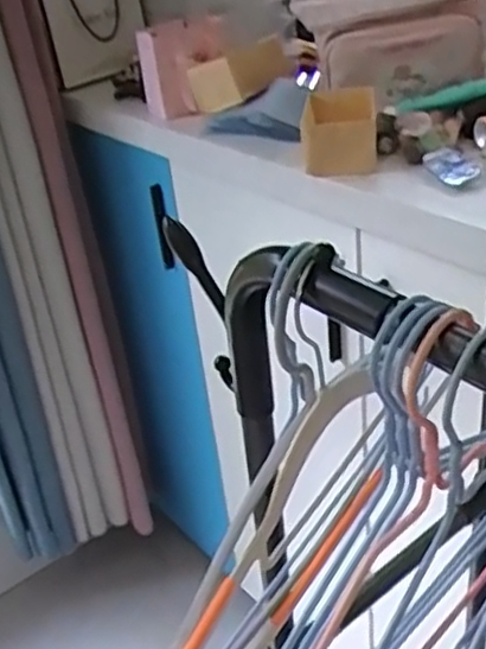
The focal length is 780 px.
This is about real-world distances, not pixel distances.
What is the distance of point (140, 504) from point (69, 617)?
387mm

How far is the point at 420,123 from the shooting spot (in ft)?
3.037

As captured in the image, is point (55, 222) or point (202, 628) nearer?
point (202, 628)

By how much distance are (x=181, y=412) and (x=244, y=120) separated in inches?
38.41

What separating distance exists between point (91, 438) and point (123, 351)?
8.81 inches

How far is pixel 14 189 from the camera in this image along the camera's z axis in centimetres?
136.0

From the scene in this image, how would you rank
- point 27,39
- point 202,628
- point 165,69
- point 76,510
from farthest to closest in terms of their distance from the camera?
point 76,510, point 27,39, point 165,69, point 202,628

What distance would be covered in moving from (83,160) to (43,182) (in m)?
0.081

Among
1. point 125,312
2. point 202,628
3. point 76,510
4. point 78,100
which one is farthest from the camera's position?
point 76,510

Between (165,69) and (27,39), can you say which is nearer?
(165,69)

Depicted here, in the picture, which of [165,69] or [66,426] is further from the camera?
[66,426]

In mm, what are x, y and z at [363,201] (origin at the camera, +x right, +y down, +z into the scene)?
(139, -142, 908)

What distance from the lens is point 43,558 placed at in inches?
73.19

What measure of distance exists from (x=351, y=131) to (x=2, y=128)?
0.669 m

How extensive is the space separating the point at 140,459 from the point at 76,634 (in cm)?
55.3

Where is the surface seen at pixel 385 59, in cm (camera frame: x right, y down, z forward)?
(18.0, -33.3, 99.5)

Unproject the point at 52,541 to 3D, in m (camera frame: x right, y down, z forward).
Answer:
(-0.454, 0.518, 1.848)

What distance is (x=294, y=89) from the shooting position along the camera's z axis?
114.2cm

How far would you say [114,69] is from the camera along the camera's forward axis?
4.673 feet

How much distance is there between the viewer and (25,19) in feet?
4.050

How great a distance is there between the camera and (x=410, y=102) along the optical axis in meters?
1.003

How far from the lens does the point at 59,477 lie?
176.3cm

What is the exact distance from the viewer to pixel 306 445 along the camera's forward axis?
434 mm
